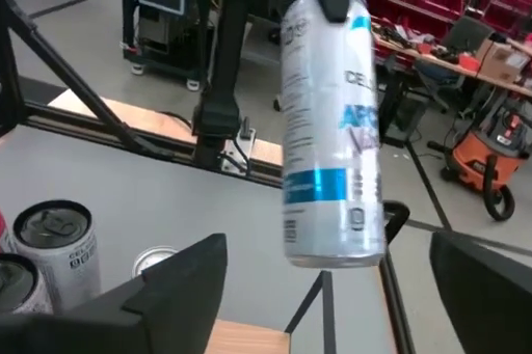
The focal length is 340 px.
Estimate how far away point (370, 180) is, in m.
0.197
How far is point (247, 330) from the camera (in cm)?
41.5
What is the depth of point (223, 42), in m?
0.538
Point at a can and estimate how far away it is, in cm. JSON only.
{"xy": [333, 198], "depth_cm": 19.3}
